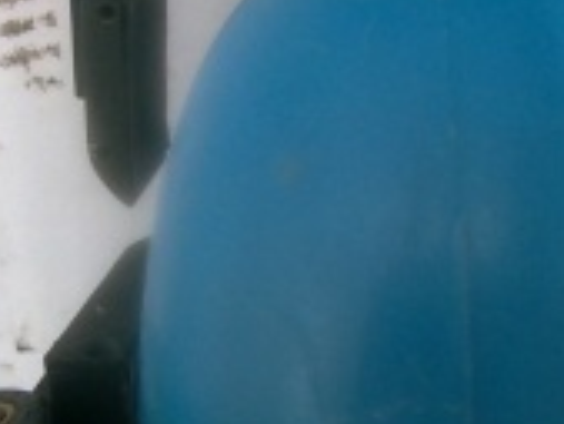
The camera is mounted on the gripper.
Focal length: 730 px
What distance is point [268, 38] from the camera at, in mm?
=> About 77 mm from the camera.
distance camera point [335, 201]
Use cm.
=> About 7 cm from the camera.
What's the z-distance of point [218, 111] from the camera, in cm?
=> Maybe 8 cm.
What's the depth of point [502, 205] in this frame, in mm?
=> It's 67 mm away.
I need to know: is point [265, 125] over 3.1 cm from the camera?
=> yes
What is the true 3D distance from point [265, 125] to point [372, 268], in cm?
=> They're about 2 cm apart.
